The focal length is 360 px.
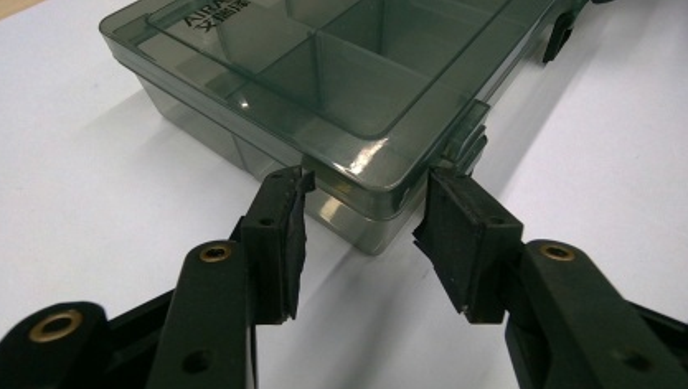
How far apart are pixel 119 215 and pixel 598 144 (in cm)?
20.4

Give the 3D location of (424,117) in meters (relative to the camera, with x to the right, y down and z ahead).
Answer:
(0.021, -0.020, 0.095)

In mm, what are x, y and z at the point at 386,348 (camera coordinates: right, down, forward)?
(13, 48, 110)

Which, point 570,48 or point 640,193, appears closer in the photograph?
point 640,193

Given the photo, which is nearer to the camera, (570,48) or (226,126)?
(226,126)

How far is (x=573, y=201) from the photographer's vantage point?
140mm

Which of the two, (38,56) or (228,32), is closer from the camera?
(228,32)

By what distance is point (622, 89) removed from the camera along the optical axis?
17.7 cm

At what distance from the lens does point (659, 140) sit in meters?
0.157

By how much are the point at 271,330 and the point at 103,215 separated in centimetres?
8.5

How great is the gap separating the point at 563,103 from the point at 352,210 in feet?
0.450

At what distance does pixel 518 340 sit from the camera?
0.220 feet

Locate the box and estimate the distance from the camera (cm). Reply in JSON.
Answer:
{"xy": [347, 81], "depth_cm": 10.5}

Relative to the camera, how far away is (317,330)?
11.4cm

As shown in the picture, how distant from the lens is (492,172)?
0.149 metres

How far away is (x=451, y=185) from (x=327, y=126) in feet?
0.114

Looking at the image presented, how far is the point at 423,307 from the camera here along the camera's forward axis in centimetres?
11.7

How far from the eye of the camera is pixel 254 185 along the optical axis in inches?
5.79

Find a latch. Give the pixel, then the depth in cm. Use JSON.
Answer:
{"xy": [466, 142], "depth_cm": 9.8}
